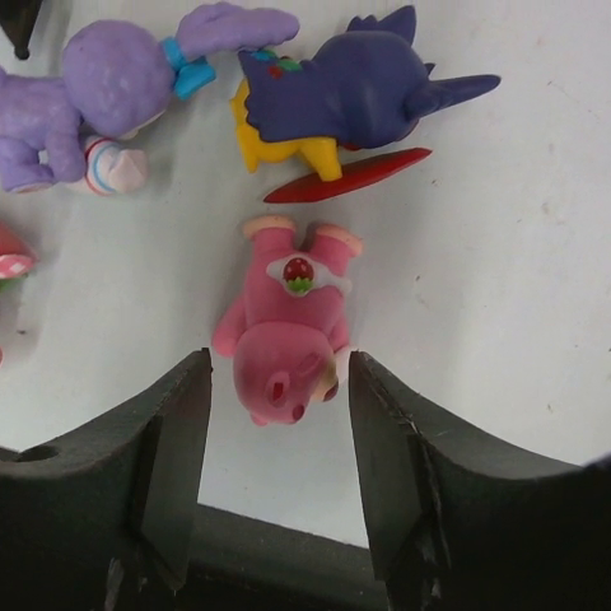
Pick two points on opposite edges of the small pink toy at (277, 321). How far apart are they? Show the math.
True size ≈ 4.1 cm
Opposite edges: (226, 313), (348, 334)
Apparent size = sqrt((348 - 226)^2 + (334 - 313)^2) = 124 px
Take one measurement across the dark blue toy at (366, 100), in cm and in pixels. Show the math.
True size ≈ 4.2 cm
Opposite edges: (346, 33), (388, 174)
Apparent size = sqrt((388 - 346)^2 + (174 - 33)^2) = 147 px
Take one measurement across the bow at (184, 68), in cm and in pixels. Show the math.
True size ≈ 1.6 cm
Opposite edges: (165, 40), (199, 88)
Apparent size = sqrt((199 - 165)^2 + (88 - 40)^2) = 59 px
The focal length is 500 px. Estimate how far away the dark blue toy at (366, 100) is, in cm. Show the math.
Depth = focal length * true size / apparent size = 500 * 4.2 / 147 = 14.3 cm
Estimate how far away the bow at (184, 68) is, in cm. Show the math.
Depth = focal length * true size / apparent size = 500 * 1.6 / 59 = 13.6 cm
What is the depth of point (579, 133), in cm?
16.8
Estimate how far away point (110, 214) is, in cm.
17.3
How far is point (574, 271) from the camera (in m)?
0.172
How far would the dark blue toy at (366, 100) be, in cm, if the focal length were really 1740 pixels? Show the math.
Depth = focal length * true size / apparent size = 1740 * 4.2 / 147 = 49.7 cm
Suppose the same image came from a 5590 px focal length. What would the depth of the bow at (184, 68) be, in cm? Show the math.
Depth = focal length * true size / apparent size = 5590 * 1.6 / 59 = 151.6 cm
